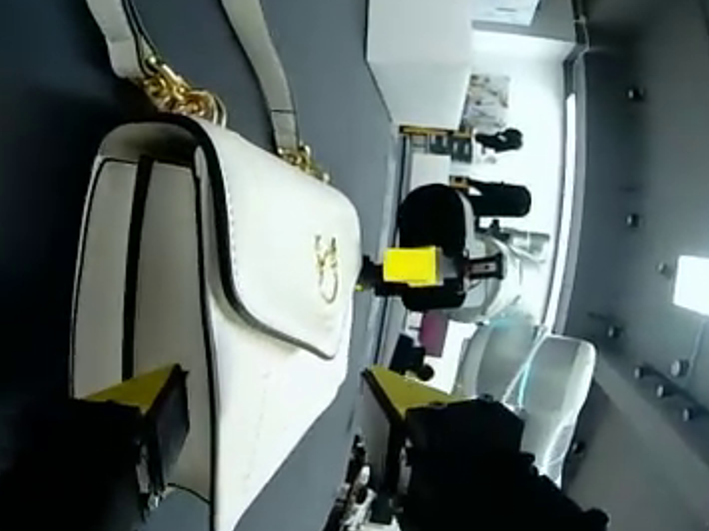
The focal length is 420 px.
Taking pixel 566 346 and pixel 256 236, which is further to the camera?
pixel 566 346

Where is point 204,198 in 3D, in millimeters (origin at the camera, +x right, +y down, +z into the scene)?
(-42, -19, 113)

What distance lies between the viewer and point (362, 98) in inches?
21.06

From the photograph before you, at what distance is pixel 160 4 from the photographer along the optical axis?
0.132 m

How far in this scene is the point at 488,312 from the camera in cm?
47.0

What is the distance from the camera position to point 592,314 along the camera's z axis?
4.537 m

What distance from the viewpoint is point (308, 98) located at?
1.053 feet

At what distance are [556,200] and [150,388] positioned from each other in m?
5.910

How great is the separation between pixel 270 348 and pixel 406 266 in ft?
0.604

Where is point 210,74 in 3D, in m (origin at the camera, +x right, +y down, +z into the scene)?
(-0.066, -0.091, 0.179)

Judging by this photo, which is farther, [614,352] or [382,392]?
[614,352]

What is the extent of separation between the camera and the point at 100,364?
0.115m

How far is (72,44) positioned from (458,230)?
35.0 centimetres

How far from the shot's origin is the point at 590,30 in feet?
13.705

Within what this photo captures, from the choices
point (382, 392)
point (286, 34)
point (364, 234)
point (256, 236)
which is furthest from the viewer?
point (364, 234)

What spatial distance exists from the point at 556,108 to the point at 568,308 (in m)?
2.653

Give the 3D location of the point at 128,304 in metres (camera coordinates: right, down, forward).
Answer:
(-0.068, 0.013, 0.115)

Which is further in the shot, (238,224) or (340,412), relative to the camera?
(340,412)

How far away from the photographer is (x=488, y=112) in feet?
17.360

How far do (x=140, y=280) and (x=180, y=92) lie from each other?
7.4cm

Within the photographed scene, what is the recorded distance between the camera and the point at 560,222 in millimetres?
5119

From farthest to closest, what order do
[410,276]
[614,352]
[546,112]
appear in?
[546,112]
[614,352]
[410,276]

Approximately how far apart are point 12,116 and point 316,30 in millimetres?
297
